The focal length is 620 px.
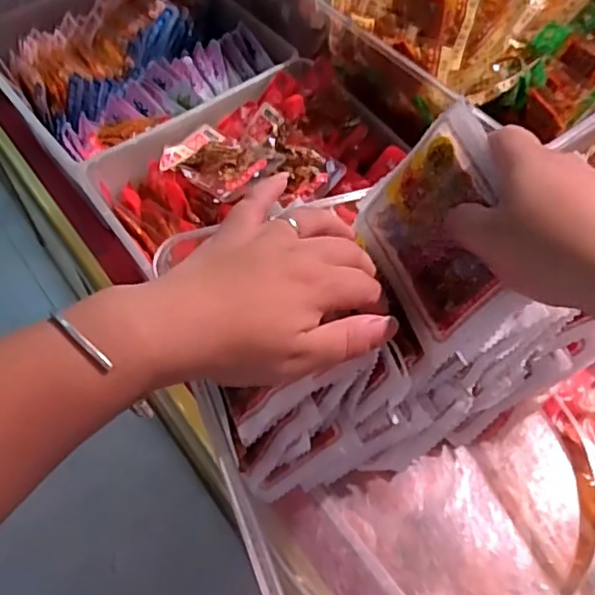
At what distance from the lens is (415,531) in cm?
49.9

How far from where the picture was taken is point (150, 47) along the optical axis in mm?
758

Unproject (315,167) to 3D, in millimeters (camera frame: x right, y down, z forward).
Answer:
(17, -128, 620)

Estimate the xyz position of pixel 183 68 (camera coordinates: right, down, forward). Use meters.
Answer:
(-0.136, -0.272, 0.741)

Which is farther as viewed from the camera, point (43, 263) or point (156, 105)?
point (43, 263)

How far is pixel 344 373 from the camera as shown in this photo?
33.8 centimetres

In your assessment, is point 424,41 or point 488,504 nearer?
point 488,504

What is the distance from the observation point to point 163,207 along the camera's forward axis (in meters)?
0.63

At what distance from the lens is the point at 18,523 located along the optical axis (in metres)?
1.11

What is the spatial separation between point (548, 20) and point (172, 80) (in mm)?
410

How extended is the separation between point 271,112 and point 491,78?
23.0 cm

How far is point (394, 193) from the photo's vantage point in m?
0.36

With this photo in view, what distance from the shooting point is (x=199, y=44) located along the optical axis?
0.77m

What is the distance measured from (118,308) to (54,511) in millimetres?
1044

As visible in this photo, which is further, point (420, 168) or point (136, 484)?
point (136, 484)

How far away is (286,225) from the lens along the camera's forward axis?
31.3 centimetres

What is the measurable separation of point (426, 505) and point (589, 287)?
0.27 meters

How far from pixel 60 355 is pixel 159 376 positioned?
40mm

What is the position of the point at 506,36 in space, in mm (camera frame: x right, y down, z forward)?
(194, -243, 599)

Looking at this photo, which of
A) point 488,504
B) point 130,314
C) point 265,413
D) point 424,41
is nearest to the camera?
point 130,314

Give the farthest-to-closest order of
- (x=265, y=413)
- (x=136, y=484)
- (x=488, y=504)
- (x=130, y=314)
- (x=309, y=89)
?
(x=136, y=484), (x=309, y=89), (x=488, y=504), (x=265, y=413), (x=130, y=314)

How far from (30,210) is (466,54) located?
44.96 inches

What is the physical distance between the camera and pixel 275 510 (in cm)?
42.8
